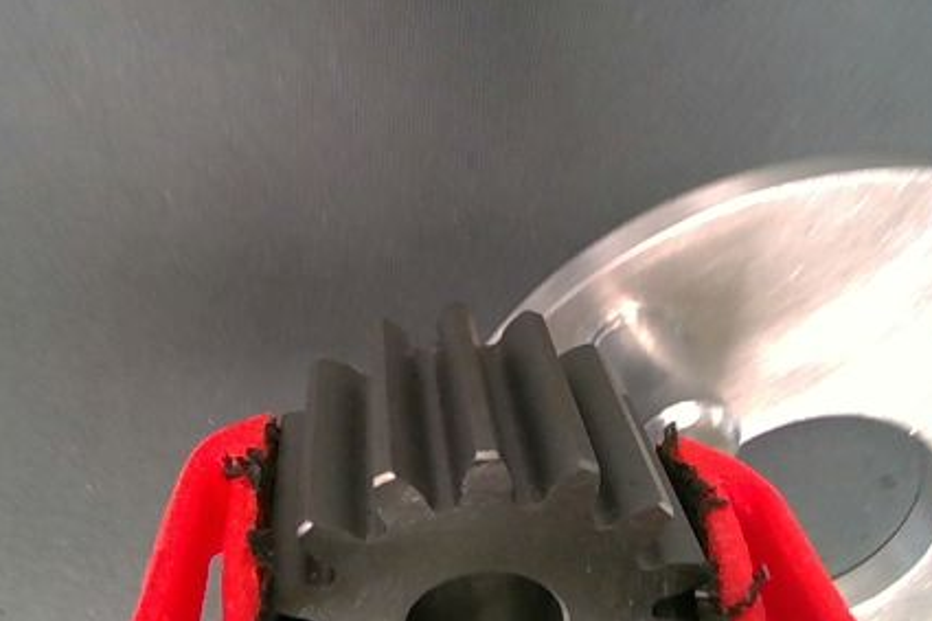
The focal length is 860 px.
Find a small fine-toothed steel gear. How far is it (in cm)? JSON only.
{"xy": [490, 556], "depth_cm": 7.6}
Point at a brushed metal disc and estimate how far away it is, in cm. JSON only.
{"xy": [895, 295], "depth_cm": 13.1}
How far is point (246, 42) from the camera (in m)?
0.123
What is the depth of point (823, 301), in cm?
13.1
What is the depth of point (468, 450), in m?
0.074
